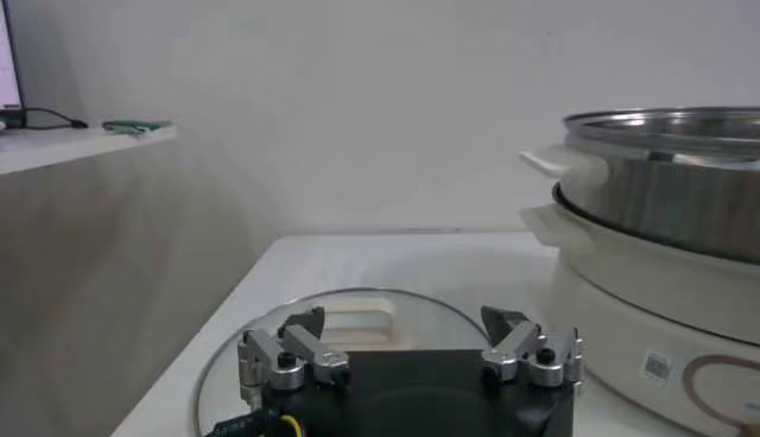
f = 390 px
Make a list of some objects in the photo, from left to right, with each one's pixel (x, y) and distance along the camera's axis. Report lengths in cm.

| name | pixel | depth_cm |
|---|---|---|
| glass pot lid | [355, 318] | 35.7 |
| white electric cooker | [464, 273] | 55.6 |
| white electric cooker | [675, 331] | 26.4 |
| stainless steel steamer pot | [685, 178] | 23.7 |

